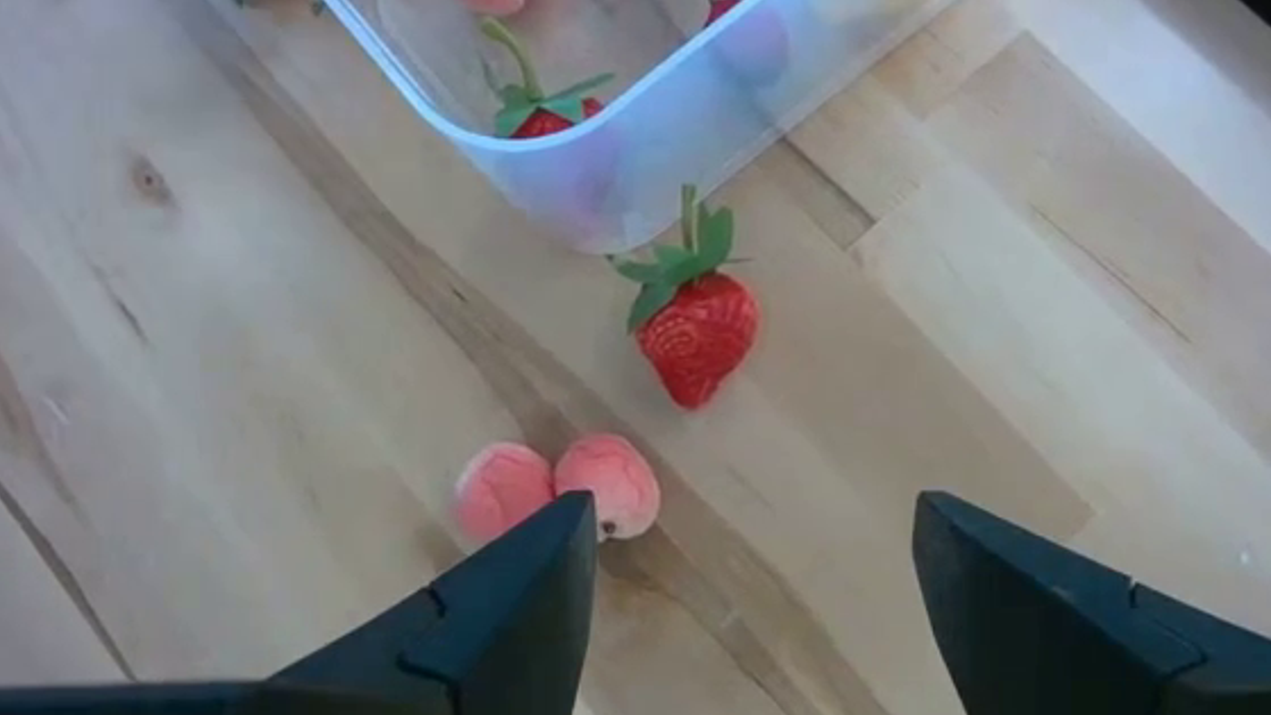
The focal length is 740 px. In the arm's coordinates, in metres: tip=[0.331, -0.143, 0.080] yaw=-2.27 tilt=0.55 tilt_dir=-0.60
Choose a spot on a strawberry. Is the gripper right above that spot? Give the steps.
Strawberry: at (695, 309)
Where the gripper would land: (769, 533)
Gap right in the picture ≈ -0.018 m
Gap up in the picture ≈ 0.052 m
Picture right, in the arm's axes = (cos(yaw), sin(yaw)) = (cos(-2.27), sin(-2.27)) = (-0.644, -0.765)
Picture up, in the arm's axes = (-sin(yaw), cos(yaw)) = (0.765, -0.644)
Move = gap right × picture right + gap up × picture up = -0.018 × (-0.644, -0.765) + 0.052 × (0.765, -0.644) = (0.051, -0.020) m
Goal = tip + move = (0.331, -0.143) + (0.051, -0.020) = (0.382, -0.163) m
Distance to move = √(0.051² + (-0.020)²) = 0.055 m
Lined up (within 0.02 m)? 0.055 ≥ 0.02, so no
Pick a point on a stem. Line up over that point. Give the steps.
Stem: at (493, 28)
Where the gripper would land: (769, 533)
Gap right in the picture ≈ -0.078 m
Gap up in the picture ≈ 0.144 m
Picture right, in the arm's axes = (cos(yaw), sin(yaw)) = (cos(-2.27), sin(-2.27)) = (-0.644, -0.765)
Picture up, in the arm's axes = (-sin(yaw), cos(yaw)) = (0.765, -0.644)
Move = gap right × picture right + gap up × picture up = -0.078 × (-0.644, -0.765) + 0.144 × (0.765, -0.644) = (0.160, -0.033) m
Goal = tip + move = (0.331, -0.143) + (0.160, -0.033) = (0.491, -0.176) m
Distance to move = √(0.160² + (-0.033)²) = 0.163 m
Lined up to begin with (within 0.02 m)? 0.163 ≥ 0.02, so no
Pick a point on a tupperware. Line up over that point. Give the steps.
Tupperware: at (704, 94)
Where the gripper would land: (769, 533)
Gap right in the picture ≈ -0.013 m
Gap up in the picture ≈ 0.086 m
Picture right, in the arm's axes = (cos(yaw), sin(yaw)) = (cos(-2.27), sin(-2.27)) = (-0.644, -0.765)
Picture up, in the arm's axes = (-sin(yaw), cos(yaw)) = (0.765, -0.644)
Move = gap right × picture right + gap up × picture up = -0.013 × (-0.644, -0.765) + 0.086 × (0.765, -0.644) = (0.074, -0.045) m
Goal = tip + move = (0.331, -0.143) + (0.074, -0.045) = (0.405, -0.188) m
Distance to move = √(0.074² + (-0.045)²) = 0.087 m
Lined up to begin with (within 0.02 m)? 0.087 ≥ 0.02, so no
